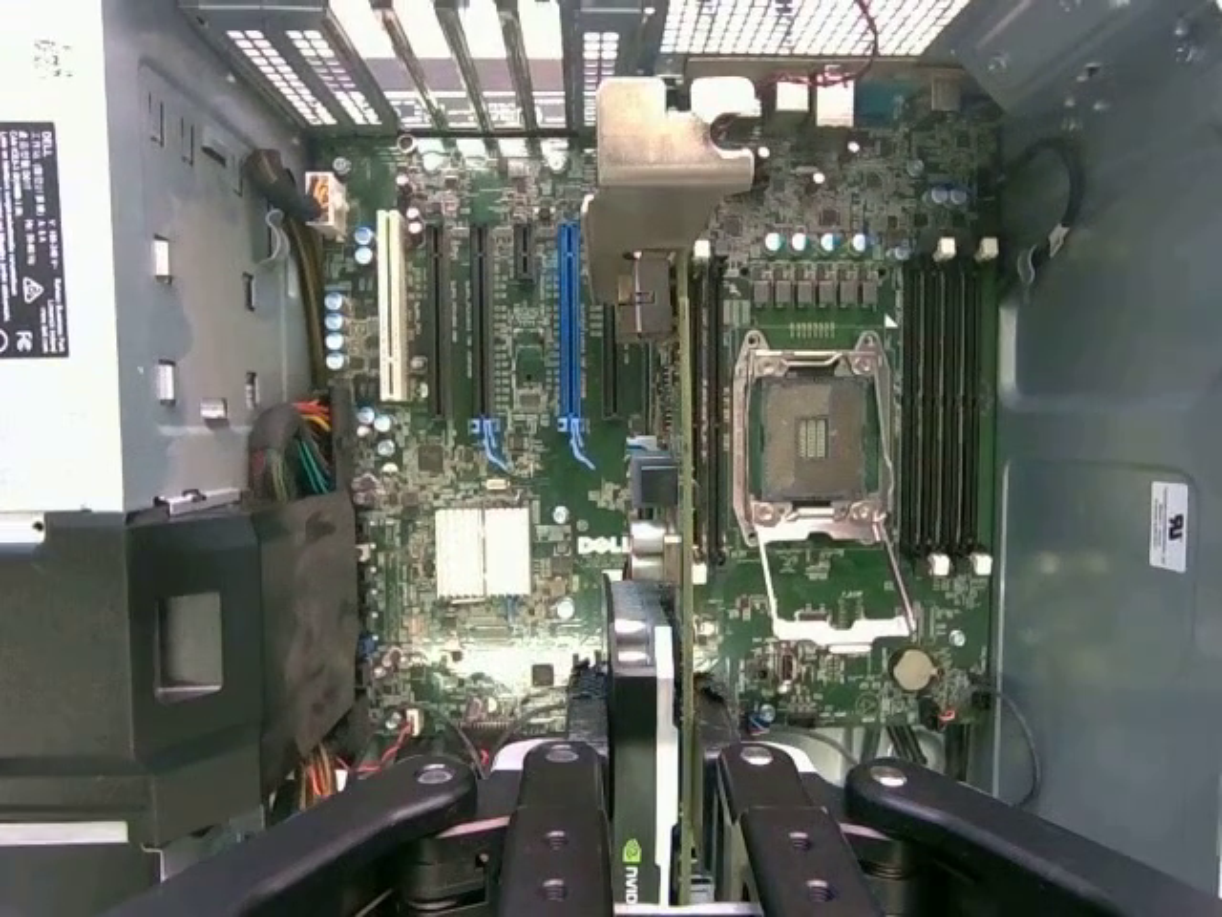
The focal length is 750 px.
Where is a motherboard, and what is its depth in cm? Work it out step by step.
Location: (842, 277)
Edge pixels: (358, 419), (991, 402)
Size in the image = √((991 - 358)² + (419 - 402)²) = 633 px
Real size ≈ 30.2 cm
Depth = focal length · real size / size in the image = 750 · 30.2 / 633 = 35.8 cm
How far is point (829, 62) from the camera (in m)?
0.319
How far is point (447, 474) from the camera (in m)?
0.358
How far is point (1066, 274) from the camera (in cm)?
31.5
